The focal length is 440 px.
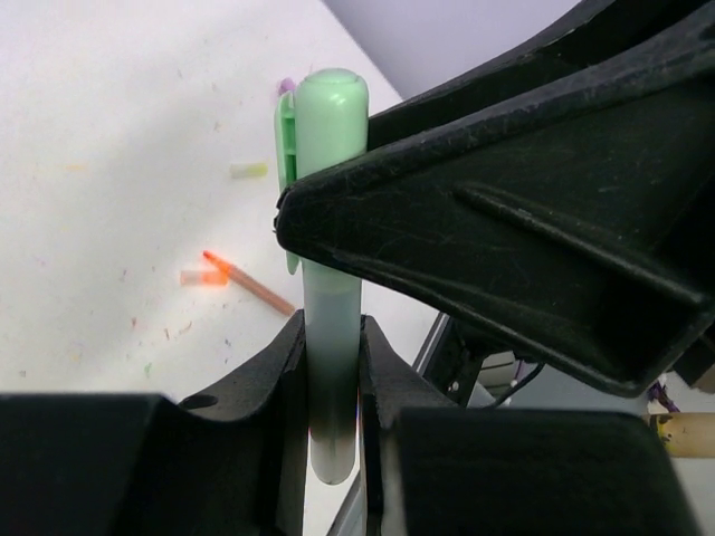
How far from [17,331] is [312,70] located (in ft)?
1.437

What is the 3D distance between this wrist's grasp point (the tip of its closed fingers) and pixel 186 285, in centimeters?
27.3

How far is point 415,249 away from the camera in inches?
3.35

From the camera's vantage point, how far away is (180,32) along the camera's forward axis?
0.459 m

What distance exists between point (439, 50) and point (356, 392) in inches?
26.08

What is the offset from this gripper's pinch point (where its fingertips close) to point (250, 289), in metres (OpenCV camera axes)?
(-0.093, 0.000, 0.265)

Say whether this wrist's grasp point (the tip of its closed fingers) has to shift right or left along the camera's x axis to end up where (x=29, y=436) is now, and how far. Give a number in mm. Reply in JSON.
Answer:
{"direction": "left", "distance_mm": 20}

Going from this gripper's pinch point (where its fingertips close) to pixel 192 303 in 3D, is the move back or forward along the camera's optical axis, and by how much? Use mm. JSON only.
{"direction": "forward", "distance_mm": 231}

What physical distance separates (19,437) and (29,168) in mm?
390

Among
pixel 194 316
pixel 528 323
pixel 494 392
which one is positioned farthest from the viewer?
pixel 494 392

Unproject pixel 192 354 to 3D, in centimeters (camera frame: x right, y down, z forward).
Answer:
(-13.7, 7.1, 36.7)

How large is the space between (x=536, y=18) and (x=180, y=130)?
46.3 cm

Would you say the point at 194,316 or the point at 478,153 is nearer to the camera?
the point at 478,153

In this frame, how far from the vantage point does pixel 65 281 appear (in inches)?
12.90

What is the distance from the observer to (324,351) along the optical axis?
109 mm

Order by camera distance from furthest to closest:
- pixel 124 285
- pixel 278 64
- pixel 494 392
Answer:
pixel 494 392, pixel 278 64, pixel 124 285

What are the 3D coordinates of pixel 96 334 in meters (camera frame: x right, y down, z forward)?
(-0.197, 0.048, 0.330)

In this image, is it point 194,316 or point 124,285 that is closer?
point 124,285

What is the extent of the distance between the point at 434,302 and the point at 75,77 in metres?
0.429

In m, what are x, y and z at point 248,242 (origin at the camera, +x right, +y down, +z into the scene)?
(-0.106, -0.028, 0.432)

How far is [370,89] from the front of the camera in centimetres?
62.6

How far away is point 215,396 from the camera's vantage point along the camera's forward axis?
0.081 meters

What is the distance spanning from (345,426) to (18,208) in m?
0.334

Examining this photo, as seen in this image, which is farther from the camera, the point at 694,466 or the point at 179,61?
the point at 694,466

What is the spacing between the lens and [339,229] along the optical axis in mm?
84

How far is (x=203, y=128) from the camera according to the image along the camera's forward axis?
441 mm

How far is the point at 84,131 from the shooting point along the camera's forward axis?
14.56 inches
